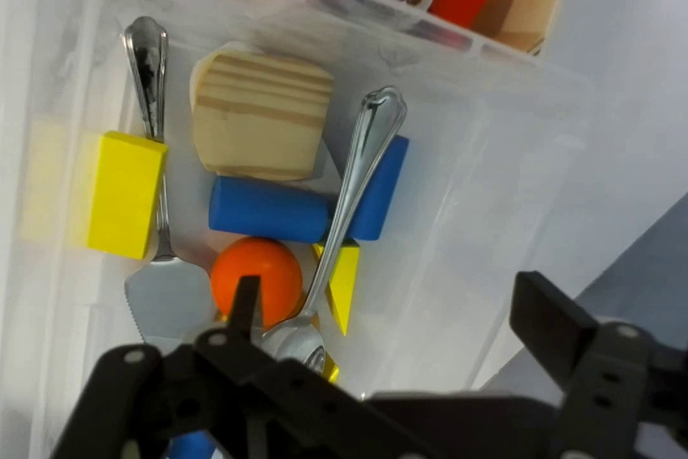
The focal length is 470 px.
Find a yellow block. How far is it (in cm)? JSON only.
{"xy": [130, 155], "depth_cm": 23.6}
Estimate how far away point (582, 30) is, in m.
0.307
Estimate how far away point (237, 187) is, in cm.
25.7
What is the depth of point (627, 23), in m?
0.316
